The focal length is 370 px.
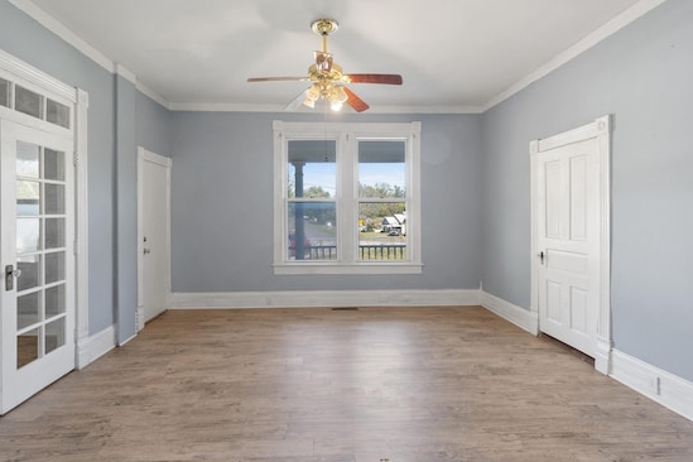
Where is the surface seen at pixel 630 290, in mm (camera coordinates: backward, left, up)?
(-2926, -2160, -454)

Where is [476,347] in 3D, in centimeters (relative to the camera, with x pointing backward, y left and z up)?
(-376, -128, -115)

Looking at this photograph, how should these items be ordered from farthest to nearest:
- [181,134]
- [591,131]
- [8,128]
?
[181,134] > [591,131] > [8,128]

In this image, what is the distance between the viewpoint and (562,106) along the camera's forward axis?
363 cm

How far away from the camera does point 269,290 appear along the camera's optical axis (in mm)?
5215

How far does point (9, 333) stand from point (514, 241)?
4823 mm

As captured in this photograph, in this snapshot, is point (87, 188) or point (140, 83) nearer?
point (87, 188)

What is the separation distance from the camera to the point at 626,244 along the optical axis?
9.62 ft

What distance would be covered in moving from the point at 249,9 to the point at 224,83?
1.71 m

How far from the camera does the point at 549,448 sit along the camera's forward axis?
2.16 meters

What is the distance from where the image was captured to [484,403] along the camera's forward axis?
2658mm

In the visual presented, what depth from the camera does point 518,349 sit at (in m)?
3.74

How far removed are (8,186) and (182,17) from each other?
5.65 ft

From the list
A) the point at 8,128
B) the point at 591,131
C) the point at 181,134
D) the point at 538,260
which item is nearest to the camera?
the point at 8,128

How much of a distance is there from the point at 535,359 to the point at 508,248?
1.60 metres

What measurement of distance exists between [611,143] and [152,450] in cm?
387

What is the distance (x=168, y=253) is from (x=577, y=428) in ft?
15.6

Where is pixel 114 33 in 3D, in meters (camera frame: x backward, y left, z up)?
(-3.04, 1.96, 1.67)

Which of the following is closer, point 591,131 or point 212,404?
point 212,404

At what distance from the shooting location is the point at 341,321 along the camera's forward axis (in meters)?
4.59

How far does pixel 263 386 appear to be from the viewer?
2.87 meters

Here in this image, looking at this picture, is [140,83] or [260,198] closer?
[140,83]

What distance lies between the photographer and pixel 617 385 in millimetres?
2947
